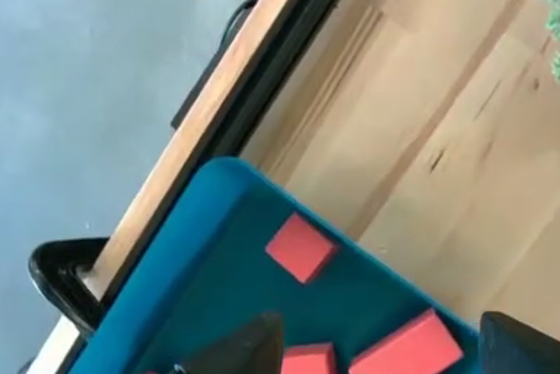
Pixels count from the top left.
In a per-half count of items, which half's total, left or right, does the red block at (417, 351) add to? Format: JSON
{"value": "right"}
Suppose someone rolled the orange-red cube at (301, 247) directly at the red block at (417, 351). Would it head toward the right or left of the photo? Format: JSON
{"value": "right"}
